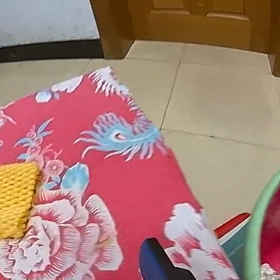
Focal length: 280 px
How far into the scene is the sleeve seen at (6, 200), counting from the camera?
0.234 m
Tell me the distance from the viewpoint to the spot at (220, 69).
1.321 m
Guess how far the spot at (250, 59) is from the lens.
1.368 m
